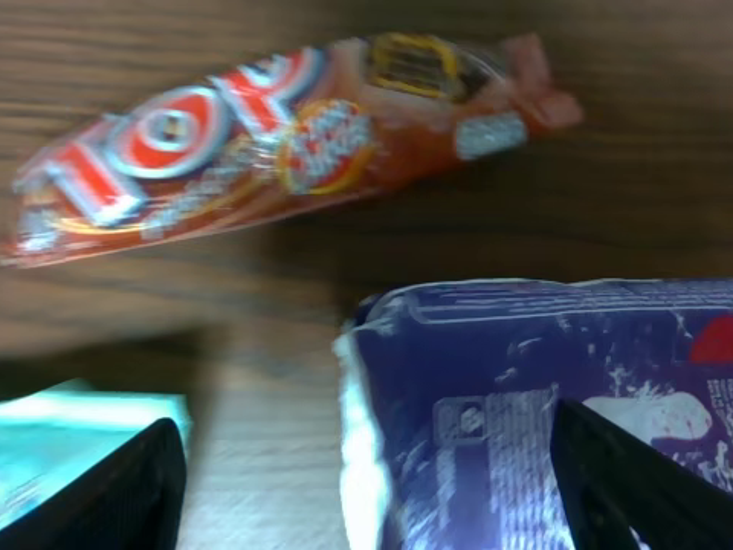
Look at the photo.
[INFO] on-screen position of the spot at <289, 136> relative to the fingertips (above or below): above
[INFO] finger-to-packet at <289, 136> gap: 3.5 inches
